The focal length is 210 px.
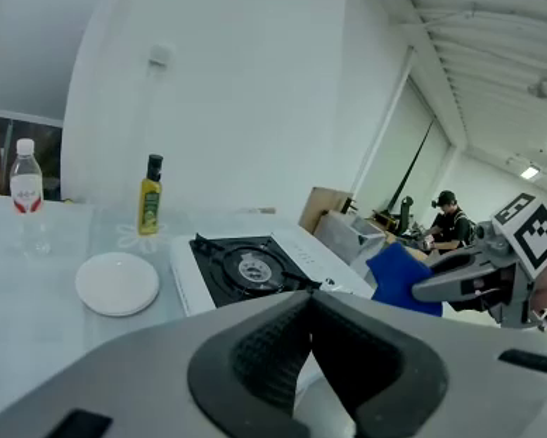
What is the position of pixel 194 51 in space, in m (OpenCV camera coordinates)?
(-0.419, -0.796, 0.837)

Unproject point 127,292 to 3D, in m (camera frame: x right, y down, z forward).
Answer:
(-0.266, 0.137, 0.355)

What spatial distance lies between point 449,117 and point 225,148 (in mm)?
3776

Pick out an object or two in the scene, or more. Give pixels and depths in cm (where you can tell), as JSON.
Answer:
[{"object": "yellow oil bottle", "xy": [151, 197], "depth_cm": 49.4}, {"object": "water bottle", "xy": [27, 190]}]

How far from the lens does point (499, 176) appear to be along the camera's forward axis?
3039 mm

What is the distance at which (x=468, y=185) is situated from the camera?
359.1cm

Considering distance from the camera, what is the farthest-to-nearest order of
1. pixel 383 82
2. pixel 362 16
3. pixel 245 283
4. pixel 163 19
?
1. pixel 383 82
2. pixel 362 16
3. pixel 163 19
4. pixel 245 283

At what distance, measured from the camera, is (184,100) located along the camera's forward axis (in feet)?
3.144

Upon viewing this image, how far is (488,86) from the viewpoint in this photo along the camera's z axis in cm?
145.1

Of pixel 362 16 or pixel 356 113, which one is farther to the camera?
pixel 356 113

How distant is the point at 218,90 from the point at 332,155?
1.082 meters

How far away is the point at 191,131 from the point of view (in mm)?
1066

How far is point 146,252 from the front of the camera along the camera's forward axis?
0.479 meters

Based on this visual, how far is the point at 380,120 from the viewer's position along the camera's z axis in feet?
5.904

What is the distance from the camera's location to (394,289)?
238 millimetres

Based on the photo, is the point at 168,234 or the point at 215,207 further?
the point at 215,207

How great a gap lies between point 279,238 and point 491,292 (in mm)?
468

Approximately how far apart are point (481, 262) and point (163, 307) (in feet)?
1.608
